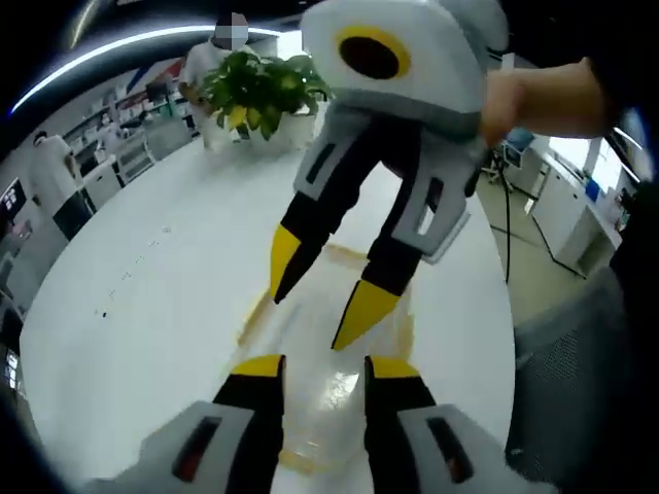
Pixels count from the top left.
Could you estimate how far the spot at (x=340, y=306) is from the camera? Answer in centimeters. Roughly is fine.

24 centimeters.

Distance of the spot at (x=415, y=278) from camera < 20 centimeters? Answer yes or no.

No.

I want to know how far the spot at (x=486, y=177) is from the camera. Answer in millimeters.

2494 millimeters.

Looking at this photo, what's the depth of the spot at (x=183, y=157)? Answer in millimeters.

652 millimeters.

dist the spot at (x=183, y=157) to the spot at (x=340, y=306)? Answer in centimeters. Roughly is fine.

83 centimeters.

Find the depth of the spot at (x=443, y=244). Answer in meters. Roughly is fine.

0.09 meters.

